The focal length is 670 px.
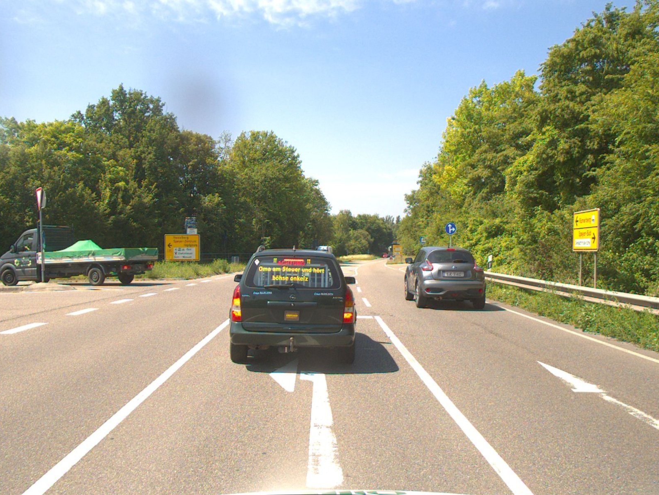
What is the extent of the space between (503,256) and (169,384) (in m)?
26.7

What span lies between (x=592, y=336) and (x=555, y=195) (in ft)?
55.4

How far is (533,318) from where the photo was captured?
1511cm

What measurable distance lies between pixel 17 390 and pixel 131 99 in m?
57.0

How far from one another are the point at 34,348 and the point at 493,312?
1068cm

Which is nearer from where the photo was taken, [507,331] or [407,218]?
[507,331]

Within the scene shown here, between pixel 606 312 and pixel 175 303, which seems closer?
pixel 606 312

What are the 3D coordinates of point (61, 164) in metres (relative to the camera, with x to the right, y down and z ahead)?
(-19.42, -5.72, 47.95)

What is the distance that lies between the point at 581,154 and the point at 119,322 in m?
20.1

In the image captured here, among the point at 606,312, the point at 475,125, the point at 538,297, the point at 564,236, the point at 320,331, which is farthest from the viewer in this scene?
the point at 475,125

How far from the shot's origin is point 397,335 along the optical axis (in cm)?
1180

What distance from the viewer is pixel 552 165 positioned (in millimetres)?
27721

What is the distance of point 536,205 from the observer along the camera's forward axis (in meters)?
28.6

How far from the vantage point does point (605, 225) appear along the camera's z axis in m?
19.6

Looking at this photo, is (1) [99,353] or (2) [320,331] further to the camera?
(1) [99,353]

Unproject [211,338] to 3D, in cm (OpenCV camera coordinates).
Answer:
(-194, 143, 1092)

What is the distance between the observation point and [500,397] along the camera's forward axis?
23.8 feet

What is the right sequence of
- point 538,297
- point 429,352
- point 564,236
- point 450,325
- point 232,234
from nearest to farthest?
point 429,352 < point 450,325 < point 538,297 < point 564,236 < point 232,234

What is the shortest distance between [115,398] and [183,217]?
59601mm

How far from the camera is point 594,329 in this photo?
1286cm

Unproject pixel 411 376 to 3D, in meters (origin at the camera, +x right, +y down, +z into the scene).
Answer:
(0.99, 1.49, 8.10)

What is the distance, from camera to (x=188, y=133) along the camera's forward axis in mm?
69276

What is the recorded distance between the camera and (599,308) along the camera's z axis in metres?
14.0
